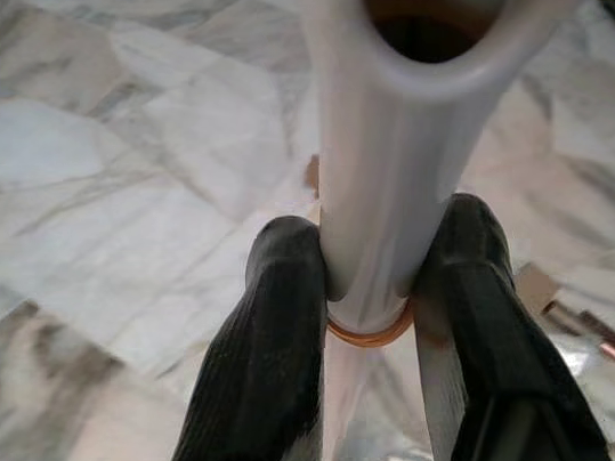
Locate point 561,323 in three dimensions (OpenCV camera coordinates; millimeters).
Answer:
(507, 185, 897)

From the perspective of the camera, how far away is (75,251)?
92.2 cm

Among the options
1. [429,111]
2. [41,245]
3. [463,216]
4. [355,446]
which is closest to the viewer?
[429,111]

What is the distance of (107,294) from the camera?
0.882m

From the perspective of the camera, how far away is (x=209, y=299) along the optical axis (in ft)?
2.922

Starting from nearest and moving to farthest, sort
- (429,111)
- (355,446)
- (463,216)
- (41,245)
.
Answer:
1. (429,111)
2. (463,216)
3. (355,446)
4. (41,245)

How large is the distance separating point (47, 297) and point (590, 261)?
110.7 centimetres

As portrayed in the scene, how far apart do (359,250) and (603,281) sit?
1.097m

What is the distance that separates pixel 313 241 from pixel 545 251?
3.475 feet

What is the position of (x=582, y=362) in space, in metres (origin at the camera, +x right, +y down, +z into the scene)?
(0.527, 0.253, 0.862)

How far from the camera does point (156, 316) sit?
2.847ft

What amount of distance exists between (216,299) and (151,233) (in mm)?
199

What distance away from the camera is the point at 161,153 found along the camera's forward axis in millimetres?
1067

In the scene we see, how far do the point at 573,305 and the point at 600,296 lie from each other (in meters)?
0.072

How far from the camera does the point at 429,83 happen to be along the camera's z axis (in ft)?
0.209

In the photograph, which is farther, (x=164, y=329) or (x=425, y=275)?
(x=164, y=329)

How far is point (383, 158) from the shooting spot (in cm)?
6.2

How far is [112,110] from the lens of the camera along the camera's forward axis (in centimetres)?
113.0

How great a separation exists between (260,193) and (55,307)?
1.464 ft

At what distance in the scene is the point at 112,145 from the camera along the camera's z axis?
1069 mm

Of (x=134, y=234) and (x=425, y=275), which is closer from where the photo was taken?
(x=425, y=275)

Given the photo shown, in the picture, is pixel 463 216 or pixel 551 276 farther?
pixel 551 276

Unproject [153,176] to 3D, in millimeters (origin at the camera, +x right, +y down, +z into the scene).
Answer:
(-334, -118, 1029)
